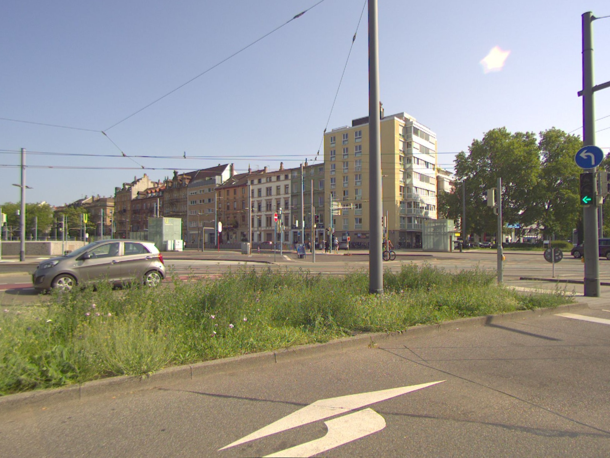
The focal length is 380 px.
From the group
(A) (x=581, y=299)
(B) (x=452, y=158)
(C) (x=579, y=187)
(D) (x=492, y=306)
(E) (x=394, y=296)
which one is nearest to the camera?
(E) (x=394, y=296)

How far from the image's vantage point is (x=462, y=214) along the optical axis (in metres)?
64.5

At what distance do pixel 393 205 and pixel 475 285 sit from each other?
6117 cm

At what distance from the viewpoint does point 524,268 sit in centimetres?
1827

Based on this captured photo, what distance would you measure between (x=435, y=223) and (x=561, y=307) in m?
45.8

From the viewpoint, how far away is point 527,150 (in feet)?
193

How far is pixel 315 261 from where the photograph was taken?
76.9ft

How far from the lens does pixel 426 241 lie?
2074 inches

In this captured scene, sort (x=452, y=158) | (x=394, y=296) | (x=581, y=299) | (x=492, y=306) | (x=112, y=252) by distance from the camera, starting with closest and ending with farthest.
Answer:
1. (x=394, y=296)
2. (x=492, y=306)
3. (x=581, y=299)
4. (x=112, y=252)
5. (x=452, y=158)

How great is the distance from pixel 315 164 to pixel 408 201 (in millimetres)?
20247

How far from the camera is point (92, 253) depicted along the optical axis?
10.4m

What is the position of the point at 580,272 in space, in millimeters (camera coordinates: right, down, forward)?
(11727, 1776, 16660)

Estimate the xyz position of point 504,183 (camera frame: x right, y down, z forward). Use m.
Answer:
(32.94, -7.27, 64.21)

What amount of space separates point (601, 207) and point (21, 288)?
7922 centimetres

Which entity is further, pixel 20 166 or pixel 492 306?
pixel 20 166

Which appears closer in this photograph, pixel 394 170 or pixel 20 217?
pixel 20 217

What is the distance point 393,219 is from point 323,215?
15.2 metres

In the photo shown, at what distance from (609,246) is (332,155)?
5147 cm

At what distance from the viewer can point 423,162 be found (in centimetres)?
7632

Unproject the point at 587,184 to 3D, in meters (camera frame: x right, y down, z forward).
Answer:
(44.45, -6.72, 61.82)

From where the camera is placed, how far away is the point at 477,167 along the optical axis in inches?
2629

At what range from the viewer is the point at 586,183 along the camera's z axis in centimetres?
6215

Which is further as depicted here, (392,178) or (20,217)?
(392,178)
